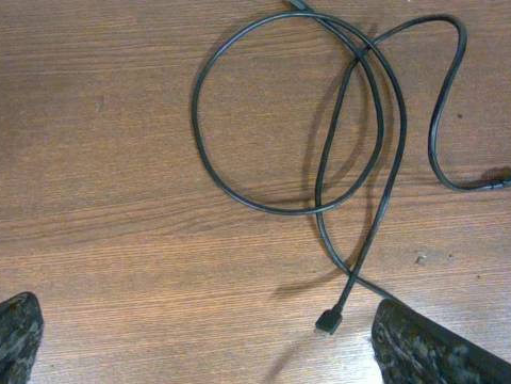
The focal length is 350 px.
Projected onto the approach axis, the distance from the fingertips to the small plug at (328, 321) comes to 16.1 cm.
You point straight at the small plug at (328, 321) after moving 10.5 cm right and 17.3 cm down.
